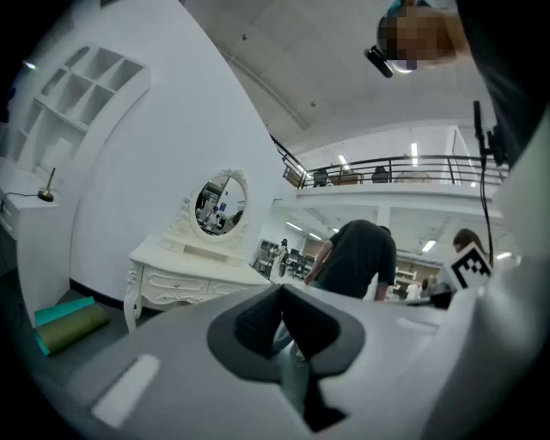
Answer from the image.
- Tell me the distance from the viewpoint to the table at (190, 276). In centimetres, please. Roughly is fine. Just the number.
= 64
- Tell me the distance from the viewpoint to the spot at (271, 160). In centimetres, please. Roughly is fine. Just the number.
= 139
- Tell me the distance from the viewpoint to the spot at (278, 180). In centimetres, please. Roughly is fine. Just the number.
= 150
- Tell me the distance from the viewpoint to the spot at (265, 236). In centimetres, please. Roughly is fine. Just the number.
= 459
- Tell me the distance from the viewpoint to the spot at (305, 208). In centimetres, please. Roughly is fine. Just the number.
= 412
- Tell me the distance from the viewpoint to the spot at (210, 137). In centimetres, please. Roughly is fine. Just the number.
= 94
